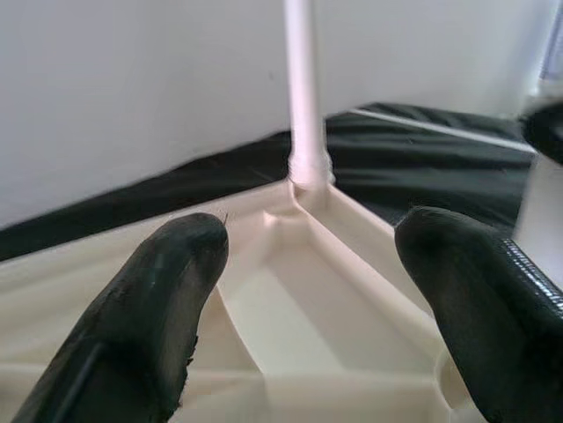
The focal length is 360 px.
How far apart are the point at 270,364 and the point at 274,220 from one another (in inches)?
6.67

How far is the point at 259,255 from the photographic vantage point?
1.171 feet

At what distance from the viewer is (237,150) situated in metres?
0.65

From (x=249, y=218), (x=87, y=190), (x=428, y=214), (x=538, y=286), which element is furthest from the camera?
(x=87, y=190)

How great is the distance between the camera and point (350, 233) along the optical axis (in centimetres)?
36.0

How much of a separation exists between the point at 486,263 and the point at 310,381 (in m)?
0.20

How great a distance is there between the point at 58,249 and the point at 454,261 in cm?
39.4

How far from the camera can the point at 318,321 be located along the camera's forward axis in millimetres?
281

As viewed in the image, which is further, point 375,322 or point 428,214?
point 375,322

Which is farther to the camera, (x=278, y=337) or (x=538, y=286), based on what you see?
(x=278, y=337)

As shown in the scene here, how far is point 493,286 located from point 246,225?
33.2cm

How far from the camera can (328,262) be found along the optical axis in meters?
0.34

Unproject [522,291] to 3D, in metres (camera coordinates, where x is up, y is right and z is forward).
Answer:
(-0.014, 0.039, 0.060)

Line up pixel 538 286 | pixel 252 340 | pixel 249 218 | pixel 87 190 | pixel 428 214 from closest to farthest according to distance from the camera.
pixel 538 286 < pixel 428 214 < pixel 252 340 < pixel 249 218 < pixel 87 190

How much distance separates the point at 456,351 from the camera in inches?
3.00

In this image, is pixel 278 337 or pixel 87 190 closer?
pixel 278 337

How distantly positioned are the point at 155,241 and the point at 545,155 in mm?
161

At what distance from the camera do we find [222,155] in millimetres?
637

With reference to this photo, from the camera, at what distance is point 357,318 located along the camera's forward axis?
10.95 inches

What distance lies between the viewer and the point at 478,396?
2.74 inches

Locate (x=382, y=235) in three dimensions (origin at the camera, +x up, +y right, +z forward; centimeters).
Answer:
(-2.6, 8.9, 34.5)

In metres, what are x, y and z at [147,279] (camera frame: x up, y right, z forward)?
(-0.013, -0.026, 0.064)

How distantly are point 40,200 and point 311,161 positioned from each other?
40.1 centimetres
